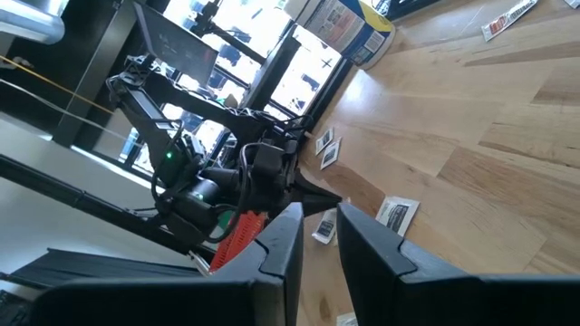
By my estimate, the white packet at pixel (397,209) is 32 centimeters from the camera.
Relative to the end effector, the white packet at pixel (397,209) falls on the right.
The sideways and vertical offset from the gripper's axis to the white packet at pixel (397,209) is 10 centimeters to the right and 10 centimeters down.
